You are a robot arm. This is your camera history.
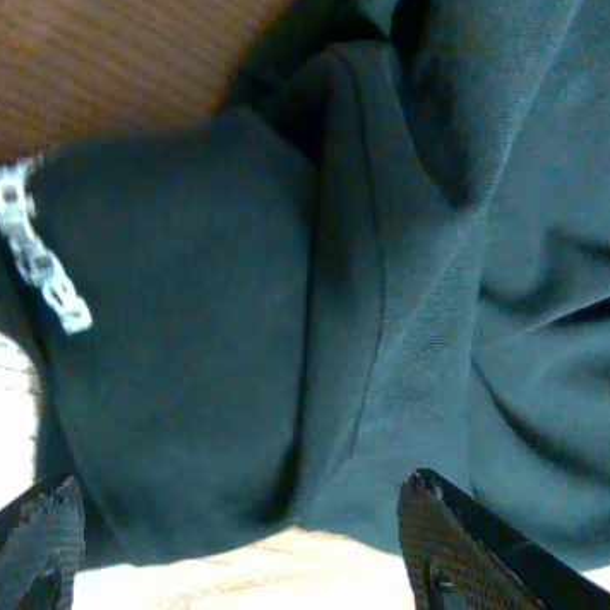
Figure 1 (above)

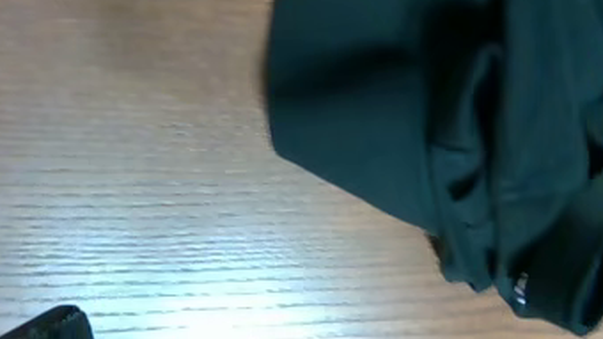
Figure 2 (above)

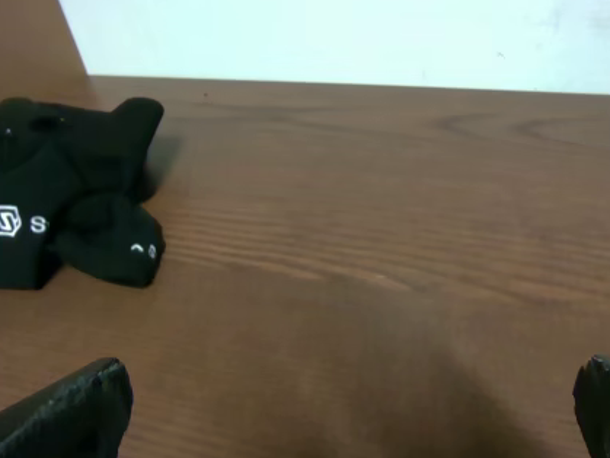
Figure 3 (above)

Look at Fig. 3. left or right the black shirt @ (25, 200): Left
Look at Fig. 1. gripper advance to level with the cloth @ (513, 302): 9.9 cm
